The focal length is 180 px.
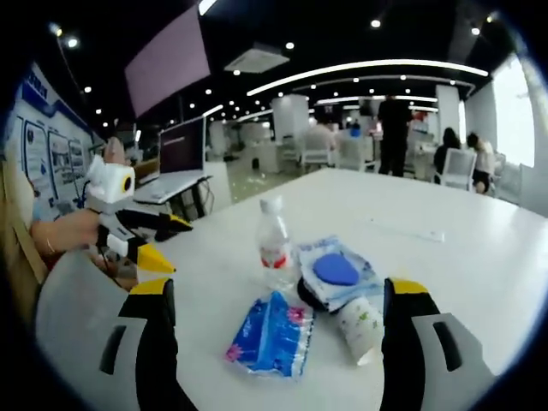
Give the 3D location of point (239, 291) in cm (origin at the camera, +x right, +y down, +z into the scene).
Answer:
(-7.1, 16.8, 30.6)

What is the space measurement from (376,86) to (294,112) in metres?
2.871

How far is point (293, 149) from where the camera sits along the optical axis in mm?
3810

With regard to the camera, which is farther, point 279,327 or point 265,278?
point 265,278

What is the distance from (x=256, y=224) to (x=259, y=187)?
10.091 ft

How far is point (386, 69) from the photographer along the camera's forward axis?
317.2cm

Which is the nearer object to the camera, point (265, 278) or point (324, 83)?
point (265, 278)

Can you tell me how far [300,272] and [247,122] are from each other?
561.3 cm

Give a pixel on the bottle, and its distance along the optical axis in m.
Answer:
(274,244), 0.259 m

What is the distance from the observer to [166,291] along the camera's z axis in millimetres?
76

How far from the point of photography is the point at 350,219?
0.510 meters

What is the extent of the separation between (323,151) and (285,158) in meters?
1.399

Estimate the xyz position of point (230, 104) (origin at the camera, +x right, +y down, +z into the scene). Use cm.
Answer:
(-145.4, -303.4, 496.6)

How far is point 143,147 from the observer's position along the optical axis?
3473mm

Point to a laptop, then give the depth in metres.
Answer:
[184, 159], 0.693 metres

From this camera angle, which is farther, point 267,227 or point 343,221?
point 343,221

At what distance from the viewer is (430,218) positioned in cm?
42.7

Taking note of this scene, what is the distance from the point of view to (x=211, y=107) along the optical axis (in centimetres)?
479.4

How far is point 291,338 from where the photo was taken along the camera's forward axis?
7.90 inches
